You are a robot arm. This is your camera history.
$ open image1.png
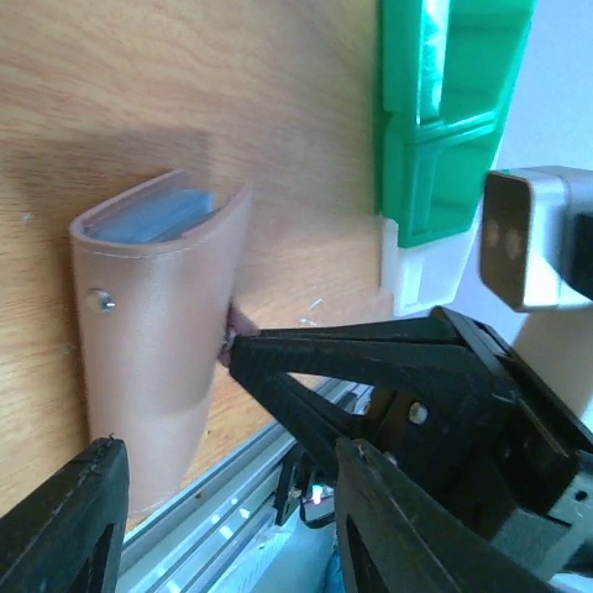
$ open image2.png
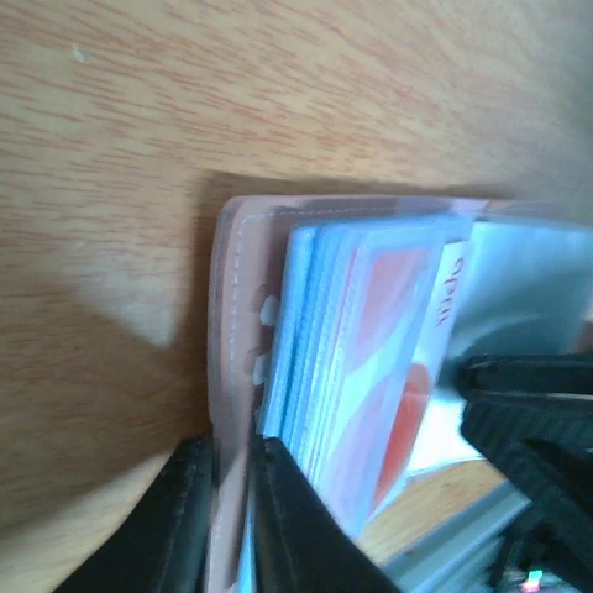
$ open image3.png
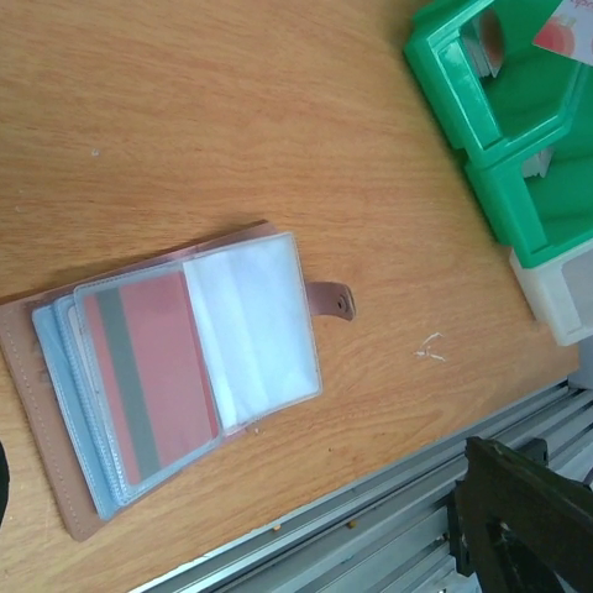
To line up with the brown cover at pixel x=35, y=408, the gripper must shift left.
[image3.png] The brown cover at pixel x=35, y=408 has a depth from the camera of 19 centimeters.
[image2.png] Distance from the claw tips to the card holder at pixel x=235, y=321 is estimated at 3 centimeters.
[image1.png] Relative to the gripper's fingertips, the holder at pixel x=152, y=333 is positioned 2 centimeters to the left, 1 centimeter up and 4 centimeters forward.
